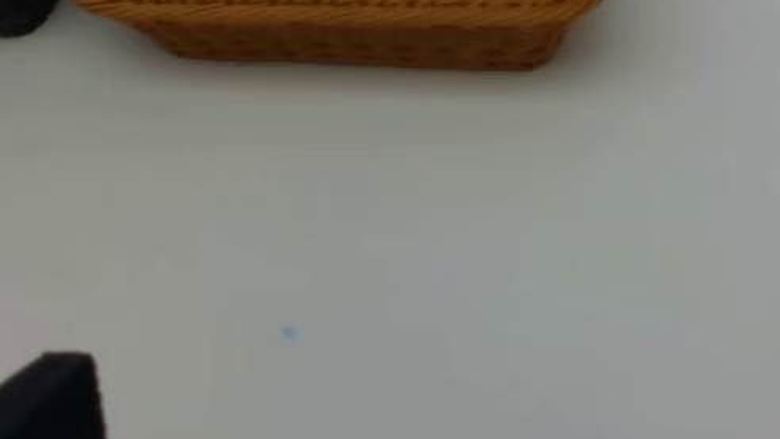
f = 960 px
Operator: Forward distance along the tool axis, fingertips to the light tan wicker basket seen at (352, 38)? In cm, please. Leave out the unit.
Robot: 43
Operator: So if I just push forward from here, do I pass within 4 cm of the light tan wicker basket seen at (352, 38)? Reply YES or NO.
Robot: NO
